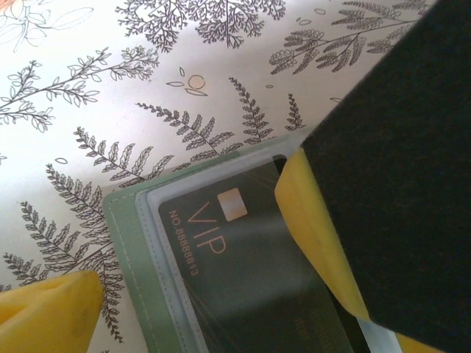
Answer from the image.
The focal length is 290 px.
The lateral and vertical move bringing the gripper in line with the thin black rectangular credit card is 0.3 inches to the right and 0.7 inches down.
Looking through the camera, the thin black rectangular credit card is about 4.2 inches away.
